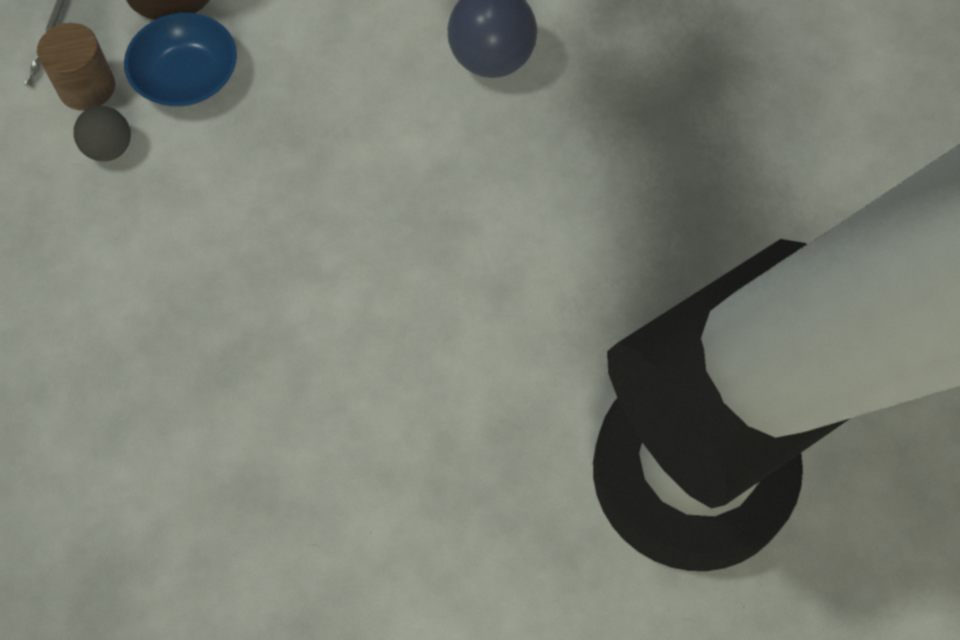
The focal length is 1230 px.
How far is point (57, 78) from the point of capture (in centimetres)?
88.4

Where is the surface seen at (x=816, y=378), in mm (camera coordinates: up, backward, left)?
(-23, -493, -135)

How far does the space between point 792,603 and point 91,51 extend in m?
0.612

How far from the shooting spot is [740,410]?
0.579m

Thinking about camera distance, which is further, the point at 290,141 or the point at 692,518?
the point at 290,141

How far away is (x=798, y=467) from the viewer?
77.2cm

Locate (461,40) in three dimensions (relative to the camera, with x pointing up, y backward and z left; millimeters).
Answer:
(202, -888, 13)

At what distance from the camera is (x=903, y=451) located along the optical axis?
81.3 cm

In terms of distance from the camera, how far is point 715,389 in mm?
587

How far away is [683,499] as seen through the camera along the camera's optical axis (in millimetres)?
740

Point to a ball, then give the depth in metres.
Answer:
[492,35], 0.878 metres

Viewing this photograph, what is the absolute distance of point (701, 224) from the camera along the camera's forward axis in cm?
88.2

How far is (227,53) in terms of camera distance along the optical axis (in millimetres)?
926

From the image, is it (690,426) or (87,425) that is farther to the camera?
(87,425)

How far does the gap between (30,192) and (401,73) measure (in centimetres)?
28.6

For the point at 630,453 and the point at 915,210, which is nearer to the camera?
the point at 915,210

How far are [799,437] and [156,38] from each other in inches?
23.01

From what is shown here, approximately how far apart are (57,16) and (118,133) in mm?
141
